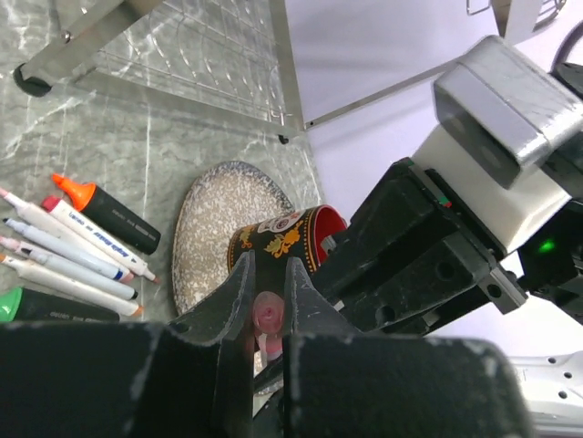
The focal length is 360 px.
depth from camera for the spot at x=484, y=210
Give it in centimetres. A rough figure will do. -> 15 centimetres.
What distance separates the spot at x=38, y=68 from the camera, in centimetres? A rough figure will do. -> 25 centimetres.
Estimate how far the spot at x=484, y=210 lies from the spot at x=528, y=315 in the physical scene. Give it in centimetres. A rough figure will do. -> 62 centimetres.
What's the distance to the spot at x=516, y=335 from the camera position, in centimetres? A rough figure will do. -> 64 centimetres.
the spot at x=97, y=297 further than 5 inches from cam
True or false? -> True.
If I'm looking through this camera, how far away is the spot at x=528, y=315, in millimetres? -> 629 millimetres.
